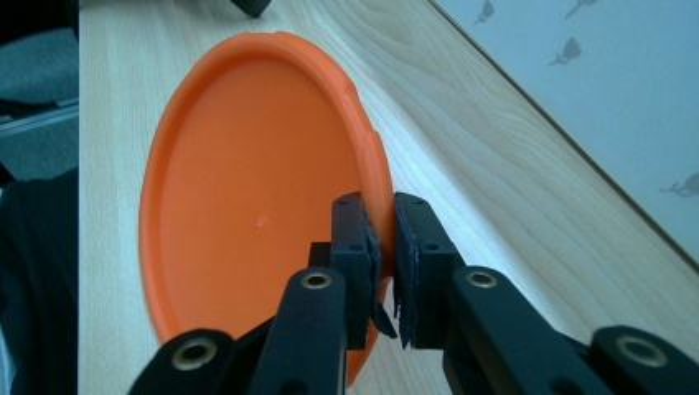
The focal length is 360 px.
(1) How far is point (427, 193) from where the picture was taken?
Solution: About 21.0 cm.
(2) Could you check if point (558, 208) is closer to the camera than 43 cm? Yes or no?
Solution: yes
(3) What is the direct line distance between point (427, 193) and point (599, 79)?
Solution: approx 11.0 cm
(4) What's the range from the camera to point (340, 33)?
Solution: Looks like 30.0 cm.
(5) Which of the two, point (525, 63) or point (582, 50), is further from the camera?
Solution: Point (525, 63) is further.
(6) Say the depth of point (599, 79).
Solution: Roughly 19.3 cm from the viewpoint.
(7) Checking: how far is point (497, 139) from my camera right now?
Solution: 23.1 cm.
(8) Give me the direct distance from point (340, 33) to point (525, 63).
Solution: My estimate is 14.7 cm.
